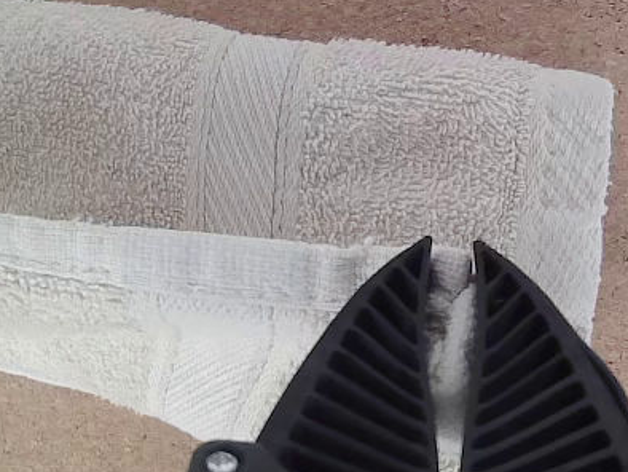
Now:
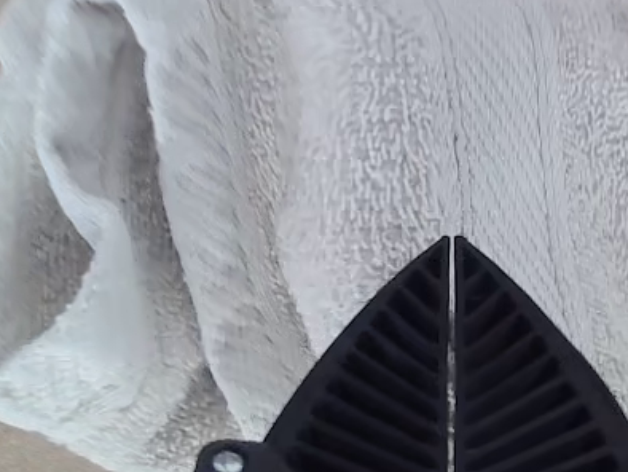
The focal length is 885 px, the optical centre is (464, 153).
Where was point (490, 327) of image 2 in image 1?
moved
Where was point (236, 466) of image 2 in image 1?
on the gripper
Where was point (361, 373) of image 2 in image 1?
on the gripper
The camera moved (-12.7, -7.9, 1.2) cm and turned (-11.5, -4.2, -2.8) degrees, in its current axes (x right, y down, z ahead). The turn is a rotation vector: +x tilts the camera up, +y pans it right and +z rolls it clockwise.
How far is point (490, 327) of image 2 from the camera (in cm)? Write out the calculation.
Same point in image 1: it moved, so can't triangulate
Depth: about 12.9 cm
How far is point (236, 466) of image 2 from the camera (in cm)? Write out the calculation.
Same point in image 1: it moves with the camera, so can't triangulate
Depth: about 9.5 cm
